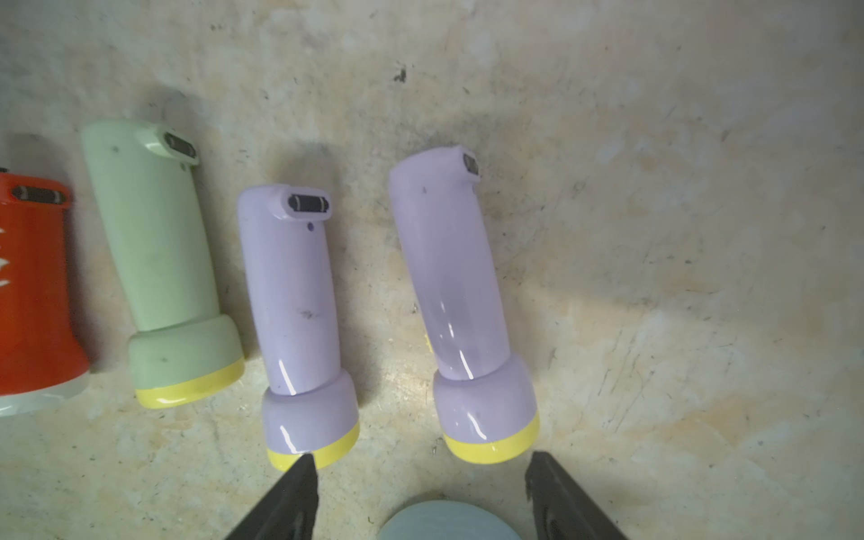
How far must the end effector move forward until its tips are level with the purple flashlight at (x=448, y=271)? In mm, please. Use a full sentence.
Projected onto the approach axis, the distance from the fingertips to the purple flashlight at (x=448, y=271) comes to 48 mm.
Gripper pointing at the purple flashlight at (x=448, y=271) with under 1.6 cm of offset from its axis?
nope
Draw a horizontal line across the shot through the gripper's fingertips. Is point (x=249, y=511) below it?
Yep.
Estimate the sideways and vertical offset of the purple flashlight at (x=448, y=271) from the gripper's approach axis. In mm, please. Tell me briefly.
It's 8 mm to the right and 39 mm up.
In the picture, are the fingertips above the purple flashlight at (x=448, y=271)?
Nope.
